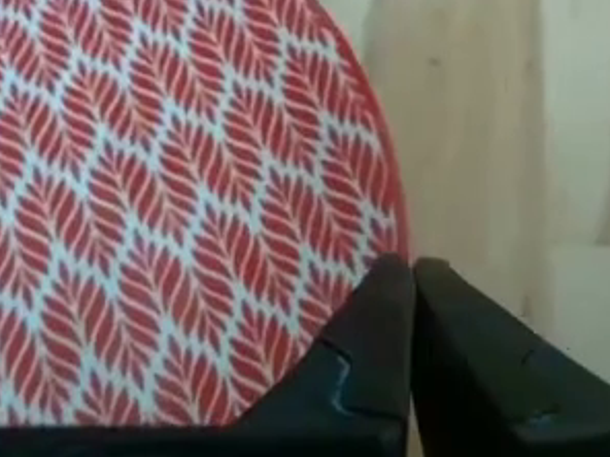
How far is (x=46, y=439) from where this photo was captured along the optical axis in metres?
0.038

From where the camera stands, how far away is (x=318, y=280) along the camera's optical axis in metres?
0.137

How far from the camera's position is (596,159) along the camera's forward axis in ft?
0.457

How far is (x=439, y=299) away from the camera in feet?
0.282

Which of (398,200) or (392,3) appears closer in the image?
(398,200)

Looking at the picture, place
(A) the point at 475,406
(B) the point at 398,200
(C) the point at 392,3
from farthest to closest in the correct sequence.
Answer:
(C) the point at 392,3 → (B) the point at 398,200 → (A) the point at 475,406

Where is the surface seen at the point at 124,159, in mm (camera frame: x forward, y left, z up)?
(150, 39, 15)

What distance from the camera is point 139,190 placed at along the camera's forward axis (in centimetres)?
14.8

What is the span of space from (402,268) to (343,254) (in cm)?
4.0

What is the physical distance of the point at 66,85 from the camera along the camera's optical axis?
0.504ft

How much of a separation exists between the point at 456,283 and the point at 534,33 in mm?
87

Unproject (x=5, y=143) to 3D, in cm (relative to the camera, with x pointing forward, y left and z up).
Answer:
(15.3, 6.6, 1.9)

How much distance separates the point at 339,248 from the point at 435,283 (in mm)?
47

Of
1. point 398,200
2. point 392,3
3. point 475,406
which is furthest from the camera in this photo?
point 392,3

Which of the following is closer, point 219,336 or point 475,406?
point 475,406

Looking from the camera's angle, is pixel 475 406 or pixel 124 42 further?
pixel 124 42

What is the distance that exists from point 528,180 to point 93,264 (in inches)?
3.68

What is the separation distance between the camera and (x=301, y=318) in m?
0.136

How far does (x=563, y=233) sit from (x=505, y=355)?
0.237ft

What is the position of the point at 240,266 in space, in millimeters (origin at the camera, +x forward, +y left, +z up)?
(142, 13, -8)

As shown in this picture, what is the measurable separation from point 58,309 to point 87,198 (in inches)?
0.94

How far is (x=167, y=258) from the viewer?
144 mm

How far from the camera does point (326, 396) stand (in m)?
0.064
